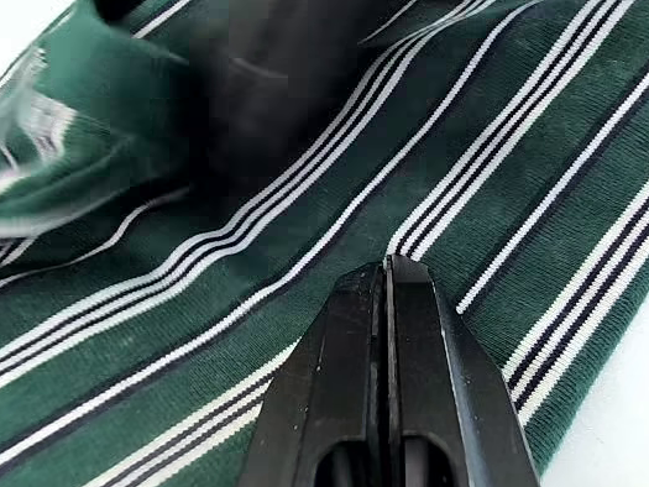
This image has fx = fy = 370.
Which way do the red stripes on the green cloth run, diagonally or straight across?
Diagonally, but they're white and dark, not red.
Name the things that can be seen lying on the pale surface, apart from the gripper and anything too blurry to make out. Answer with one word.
Cloth
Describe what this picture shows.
A black gripper points at a green cloth with white and dark stripes, spread on a pale surface, with a blurry dark shape near the top left.
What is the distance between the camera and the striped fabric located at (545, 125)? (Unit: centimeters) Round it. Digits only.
10
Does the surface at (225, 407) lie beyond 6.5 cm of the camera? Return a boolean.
true
